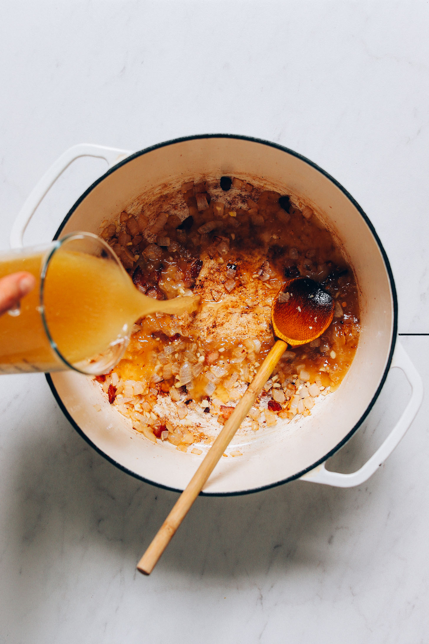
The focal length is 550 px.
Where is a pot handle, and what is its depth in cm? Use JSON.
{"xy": [388, 441], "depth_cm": 40.5}
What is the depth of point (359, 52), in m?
0.495
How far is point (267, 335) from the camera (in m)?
0.499
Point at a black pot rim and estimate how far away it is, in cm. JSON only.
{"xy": [387, 268], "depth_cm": 40.8}
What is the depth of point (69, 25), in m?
0.496
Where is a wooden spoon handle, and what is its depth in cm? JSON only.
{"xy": [208, 462], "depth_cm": 41.7}
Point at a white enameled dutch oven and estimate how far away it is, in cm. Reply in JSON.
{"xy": [284, 437], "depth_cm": 48.0}
